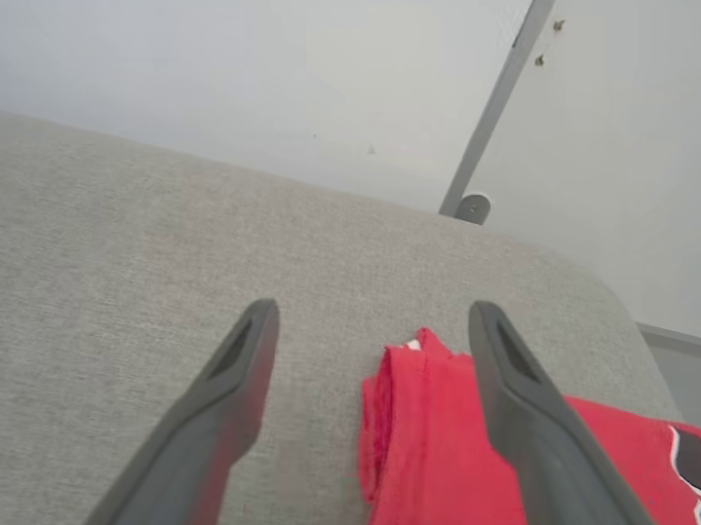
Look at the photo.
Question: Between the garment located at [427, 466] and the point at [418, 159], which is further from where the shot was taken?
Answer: point at [418, 159]

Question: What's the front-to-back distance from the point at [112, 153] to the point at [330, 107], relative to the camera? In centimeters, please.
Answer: 16.6

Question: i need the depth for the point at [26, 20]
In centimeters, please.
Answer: 45.0

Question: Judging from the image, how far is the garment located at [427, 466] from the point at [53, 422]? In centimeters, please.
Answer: 15.6

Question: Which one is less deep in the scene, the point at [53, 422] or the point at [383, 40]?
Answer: point at [53, 422]

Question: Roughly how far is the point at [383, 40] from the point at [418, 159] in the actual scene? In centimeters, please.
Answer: 14.3

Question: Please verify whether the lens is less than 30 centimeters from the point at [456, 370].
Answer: Yes.

